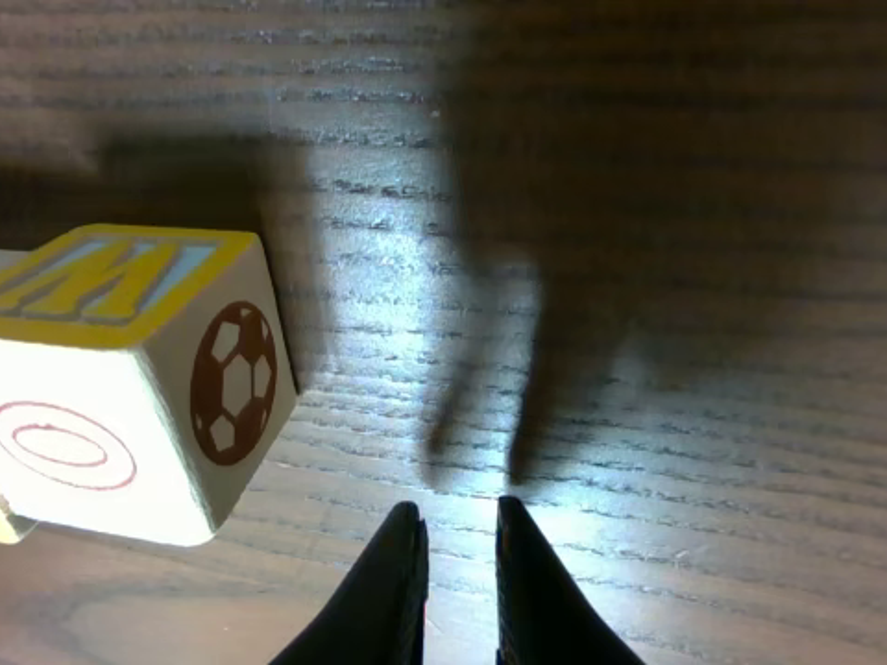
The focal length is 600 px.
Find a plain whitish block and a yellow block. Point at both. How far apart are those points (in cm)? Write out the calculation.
Plain whitish block: pixel (106, 359), depth: about 6.2 cm
Yellow block: pixel (93, 292), depth: about 7.0 cm
Difference across the image: about 1.0 cm
Depth difference = 7.0 - 6.2 = 0.8 cm
Straight-line distance = sqrt(difference across the image^2 + depth difference^2) = sqrt(1.0^2 + 0.8^2) = 1.3 cm
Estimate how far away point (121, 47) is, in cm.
7.2
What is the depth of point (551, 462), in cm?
9.3
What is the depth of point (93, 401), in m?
0.065
